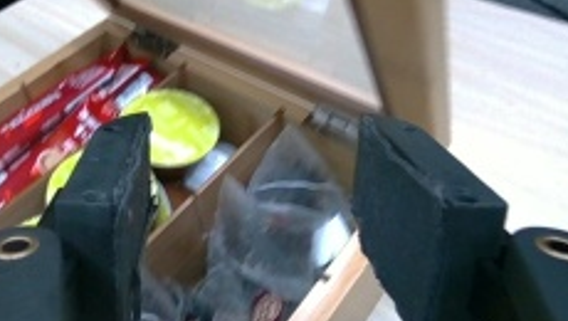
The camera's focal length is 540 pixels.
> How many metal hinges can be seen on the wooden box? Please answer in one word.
Two
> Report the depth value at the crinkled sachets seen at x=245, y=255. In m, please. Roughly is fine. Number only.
0.24
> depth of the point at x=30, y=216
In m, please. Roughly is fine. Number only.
0.25
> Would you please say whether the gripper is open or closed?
The gripper is open.
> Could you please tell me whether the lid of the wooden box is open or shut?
The lid of the wooden box is open.
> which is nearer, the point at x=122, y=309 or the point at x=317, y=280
point at x=122, y=309
